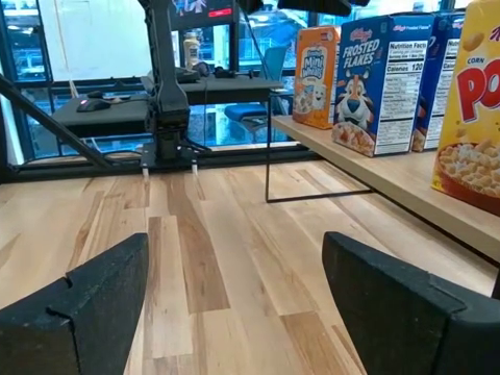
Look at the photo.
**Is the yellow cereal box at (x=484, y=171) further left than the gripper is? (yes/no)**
no

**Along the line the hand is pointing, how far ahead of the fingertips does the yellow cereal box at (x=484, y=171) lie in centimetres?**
The approach-axis offset between the TCP and the yellow cereal box at (x=484, y=171) is 9.8 cm.

